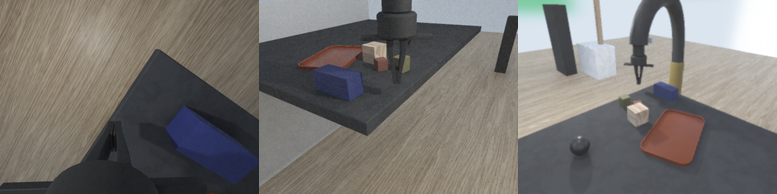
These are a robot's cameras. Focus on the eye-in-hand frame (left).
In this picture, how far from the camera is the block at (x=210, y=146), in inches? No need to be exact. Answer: Its depth is about 7 inches.
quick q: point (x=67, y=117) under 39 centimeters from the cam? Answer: no
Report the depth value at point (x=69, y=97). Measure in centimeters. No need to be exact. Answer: It's roughly 94 centimeters from the lens.
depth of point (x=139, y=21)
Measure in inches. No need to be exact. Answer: Its depth is about 32 inches.
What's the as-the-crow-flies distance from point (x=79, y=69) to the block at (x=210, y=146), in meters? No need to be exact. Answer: Just about 0.84 meters.
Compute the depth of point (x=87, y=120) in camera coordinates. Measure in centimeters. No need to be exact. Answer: About 99 centimeters.
